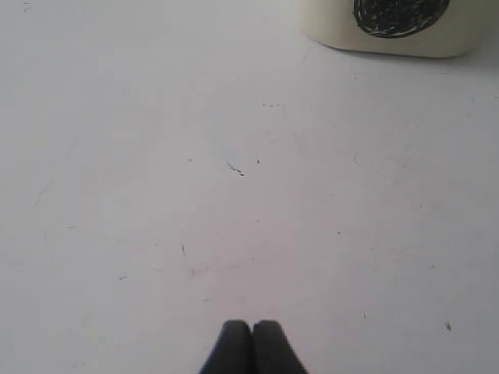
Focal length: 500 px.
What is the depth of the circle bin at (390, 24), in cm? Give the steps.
True size ≈ 14.1 cm
Opposite edges: (301, 28), (487, 28)
Size in pixels = 487 - 301 = 186 px
Distance from the camera = focal length · true size / size in pixels = 500 · 14.1 / 186 = 37.9 cm
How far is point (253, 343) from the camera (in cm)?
10.2
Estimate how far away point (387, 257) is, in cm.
27.4
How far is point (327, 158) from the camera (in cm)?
32.4
